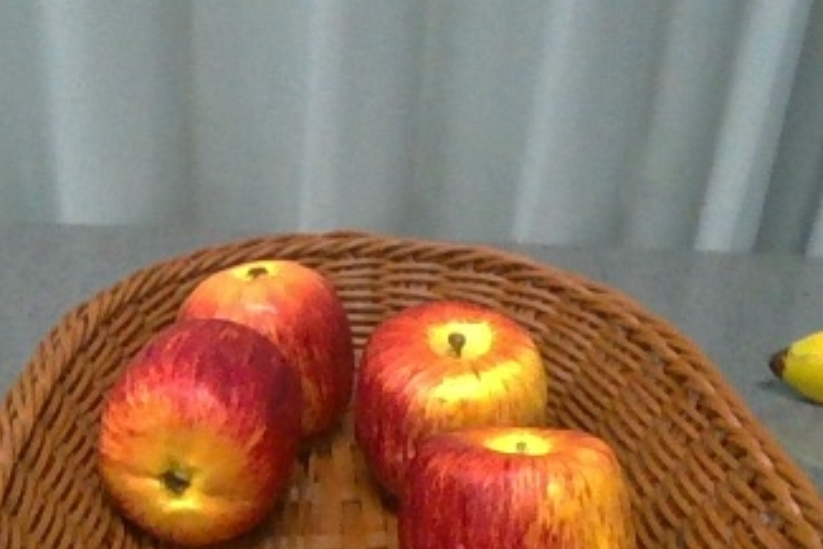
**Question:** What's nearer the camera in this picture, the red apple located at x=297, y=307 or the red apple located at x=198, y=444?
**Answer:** The red apple located at x=198, y=444 is nearer.

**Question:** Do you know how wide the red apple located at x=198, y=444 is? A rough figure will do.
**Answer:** roughly 63 mm

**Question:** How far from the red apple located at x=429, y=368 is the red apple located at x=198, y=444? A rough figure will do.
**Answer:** Looks like 85 mm.

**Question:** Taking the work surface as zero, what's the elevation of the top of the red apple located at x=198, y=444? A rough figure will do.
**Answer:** It reaches 79 mm.

